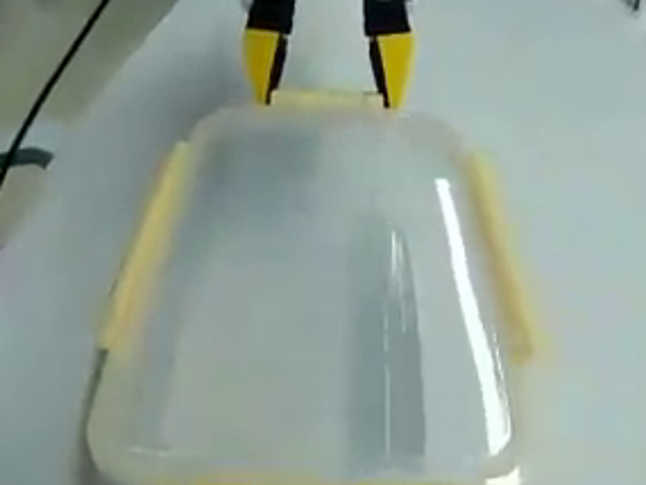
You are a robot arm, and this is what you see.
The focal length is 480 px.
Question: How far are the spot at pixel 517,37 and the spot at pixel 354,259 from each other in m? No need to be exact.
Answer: 0.57 meters

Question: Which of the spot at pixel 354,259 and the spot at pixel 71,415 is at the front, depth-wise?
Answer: the spot at pixel 71,415

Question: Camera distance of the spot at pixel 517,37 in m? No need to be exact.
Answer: 0.64 meters

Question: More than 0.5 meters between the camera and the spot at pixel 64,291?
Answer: no

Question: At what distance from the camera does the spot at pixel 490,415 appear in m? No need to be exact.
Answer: 0.22 meters

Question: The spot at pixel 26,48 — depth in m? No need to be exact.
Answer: 2.27 meters

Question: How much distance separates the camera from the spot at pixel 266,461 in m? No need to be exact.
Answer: 0.19 meters

